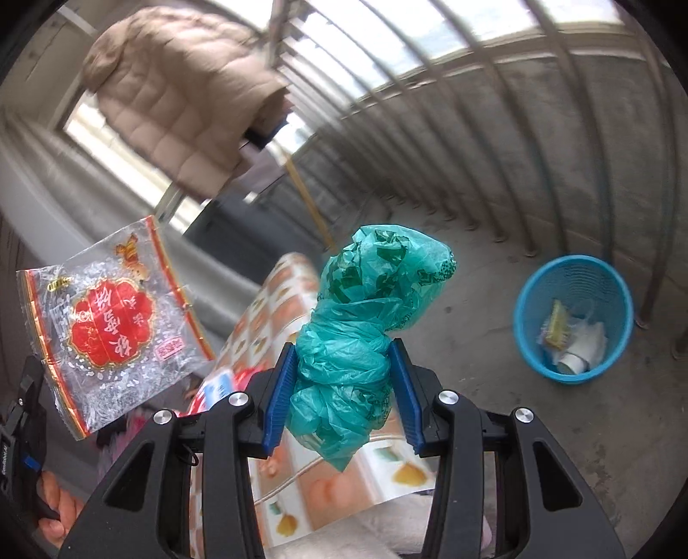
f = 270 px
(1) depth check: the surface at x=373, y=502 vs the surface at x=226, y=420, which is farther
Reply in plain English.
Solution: The more distant is the surface at x=373, y=502.
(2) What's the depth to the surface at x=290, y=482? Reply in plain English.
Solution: Its depth is about 26.2 cm.
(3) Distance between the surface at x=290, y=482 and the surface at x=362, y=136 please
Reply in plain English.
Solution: 130.3 cm
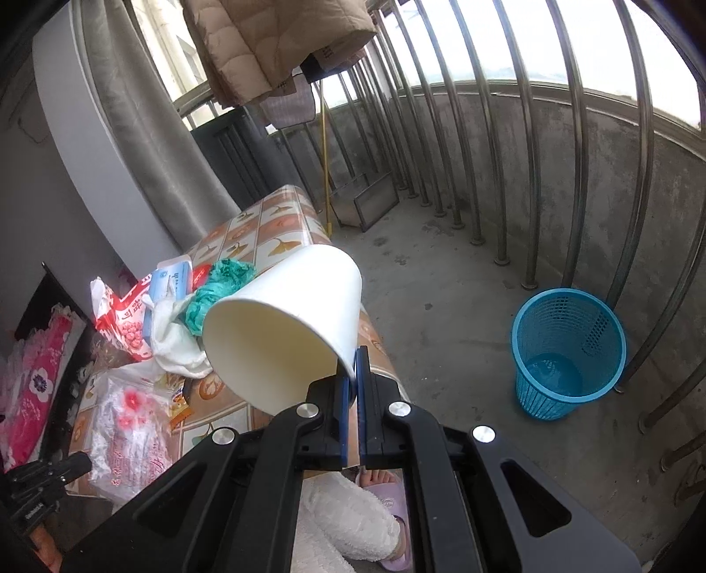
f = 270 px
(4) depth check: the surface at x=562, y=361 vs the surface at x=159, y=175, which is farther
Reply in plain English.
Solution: The more distant is the surface at x=159, y=175.
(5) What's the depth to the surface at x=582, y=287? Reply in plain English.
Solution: Its depth is about 60.9 cm.
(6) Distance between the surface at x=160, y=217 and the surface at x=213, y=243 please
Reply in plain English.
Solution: 55.2 cm
